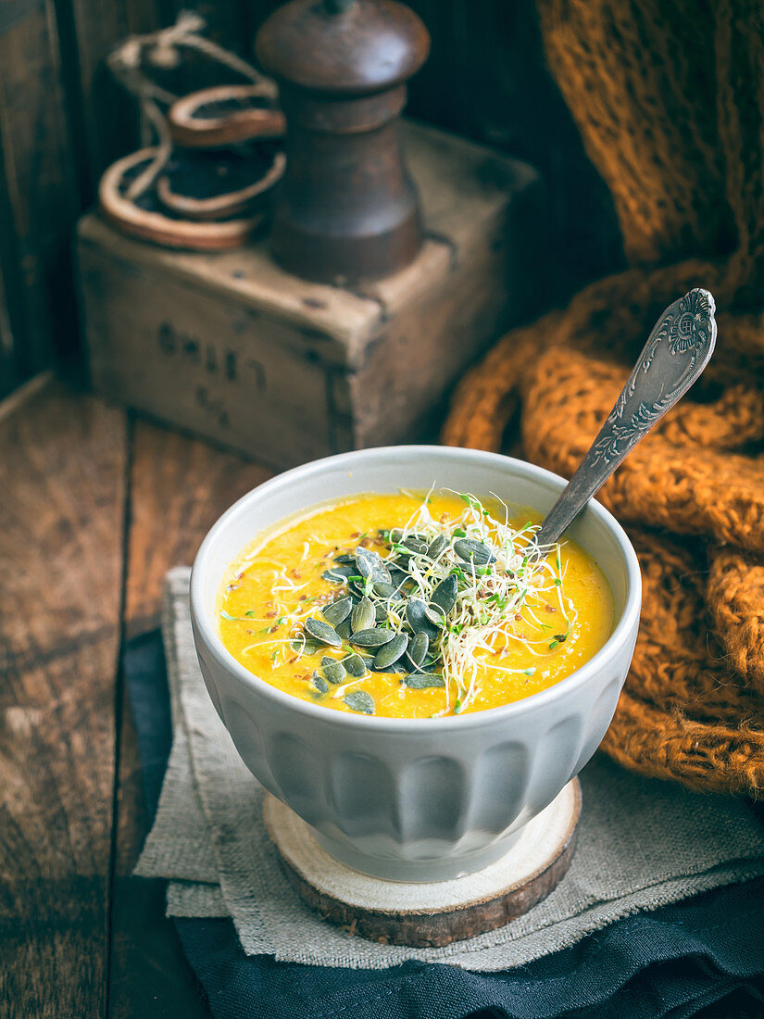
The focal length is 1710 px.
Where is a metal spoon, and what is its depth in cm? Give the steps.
Location: (642, 400)
Endpoints: (544, 543), (711, 296)
Size in pixels = √((711 − 544)² + (543 − 296)²) = 298 px
Real size ≈ 9.5 cm
Depth = focal length × real size / size in pixels = 1710 × 9.5 / 298 = 54.5 cm
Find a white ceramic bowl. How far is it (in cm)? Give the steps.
Location: (429, 758)
Endpoints: (362, 452), (457, 874)
Size in pixels = √((457 − 362)² + (874 − 452)²) = 433 px
Real size ≈ 12.9 cm
Depth = focal length × real size / size in pixels = 1710 × 12.9 / 433 = 50.9 cm
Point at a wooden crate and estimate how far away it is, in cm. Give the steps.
Location: (311, 332)
Endpoints: (94, 380), (531, 262)
Size in pixels = √((531 − 94)² + (380 − 262)²) = 453 px
Real size ≈ 20.0 cm
Depth = focal length × real size / size in pixels = 1710 × 20.0 / 453 = 75.5 cm
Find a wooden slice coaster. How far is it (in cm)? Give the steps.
Location: (428, 898)
Endpoints: (296, 888), (566, 870)
Size in pixels = √((566 − 296)² + (888 − 870)²) = 271 px
Real size ≈ 8.7 cm
Depth = focal length × real size / size in pixels = 1710 × 8.7 / 271 = 54.9 cm
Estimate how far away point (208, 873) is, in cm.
57.6
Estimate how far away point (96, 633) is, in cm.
68.6
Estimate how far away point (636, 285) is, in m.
0.692
